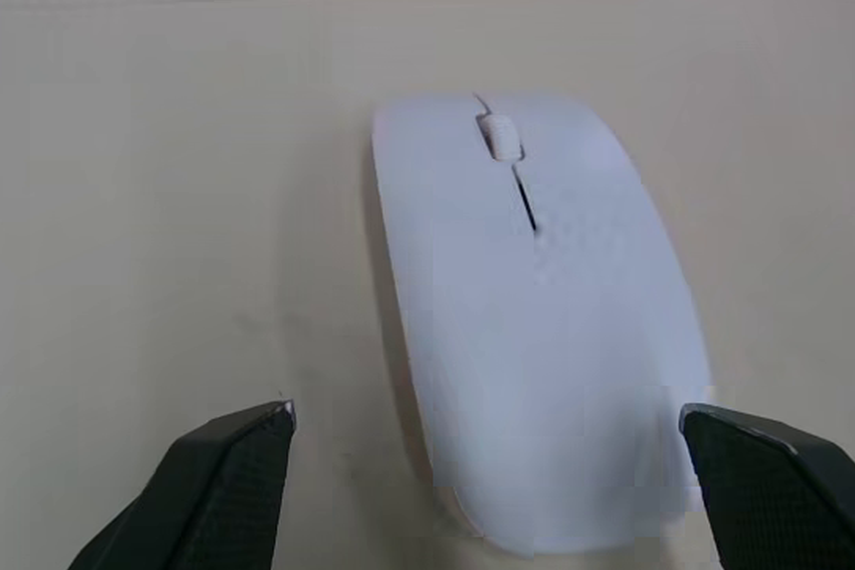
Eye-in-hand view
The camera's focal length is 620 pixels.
**Width across the mouse at <556, 348>, please. I need it in mm. A rough figure will do. Say it as you would aloud.**
Fifty-three millimetres.

**What's the camera depth reading for the mouse at <556, 348> in mm? A rough figure will do. Say it as you would aloud.**
One hundred six millimetres.

